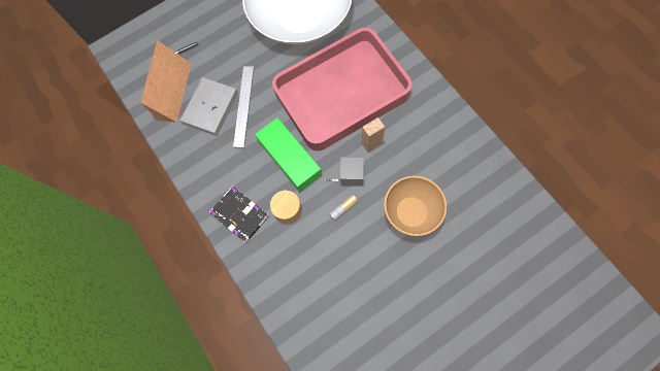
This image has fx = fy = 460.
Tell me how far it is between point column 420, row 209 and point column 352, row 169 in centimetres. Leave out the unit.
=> 13.1
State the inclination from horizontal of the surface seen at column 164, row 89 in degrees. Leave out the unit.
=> 62
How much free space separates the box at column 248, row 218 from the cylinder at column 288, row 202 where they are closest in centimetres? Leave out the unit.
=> 0.8
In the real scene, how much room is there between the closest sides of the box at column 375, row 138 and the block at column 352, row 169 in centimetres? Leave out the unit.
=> 2.4
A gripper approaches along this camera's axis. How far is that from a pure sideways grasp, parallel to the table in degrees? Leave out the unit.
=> 73
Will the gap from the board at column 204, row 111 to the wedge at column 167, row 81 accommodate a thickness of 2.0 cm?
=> No
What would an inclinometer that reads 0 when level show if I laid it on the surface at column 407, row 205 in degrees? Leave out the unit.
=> 0
